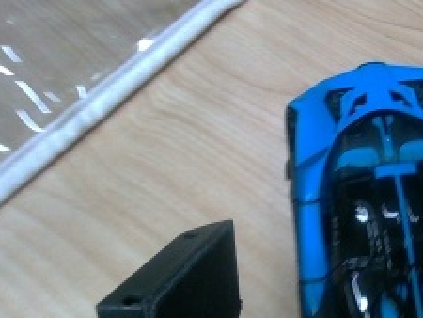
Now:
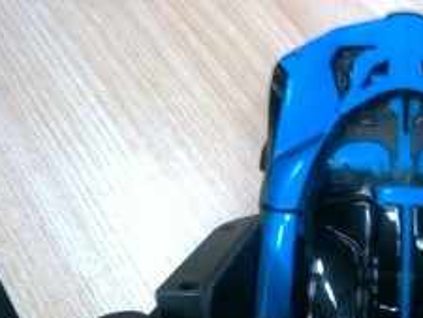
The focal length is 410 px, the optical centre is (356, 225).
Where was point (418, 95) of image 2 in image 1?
moved
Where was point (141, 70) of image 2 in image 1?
out of view
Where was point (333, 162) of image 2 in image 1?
moved
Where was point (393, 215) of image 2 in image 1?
moved
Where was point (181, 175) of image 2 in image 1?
out of view
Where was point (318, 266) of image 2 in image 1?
moved
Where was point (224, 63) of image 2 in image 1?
out of view
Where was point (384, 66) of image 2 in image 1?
moved
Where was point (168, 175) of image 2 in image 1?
out of view
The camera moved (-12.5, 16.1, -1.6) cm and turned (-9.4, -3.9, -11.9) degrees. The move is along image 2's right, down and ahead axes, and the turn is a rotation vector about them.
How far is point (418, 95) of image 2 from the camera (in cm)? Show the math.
In image 1: it moved, so can't triangulate
Depth ≈ 8.6 cm
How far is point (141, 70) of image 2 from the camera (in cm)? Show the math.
In image 1: out of view, so can't triangulate
Depth ≈ 13.3 cm
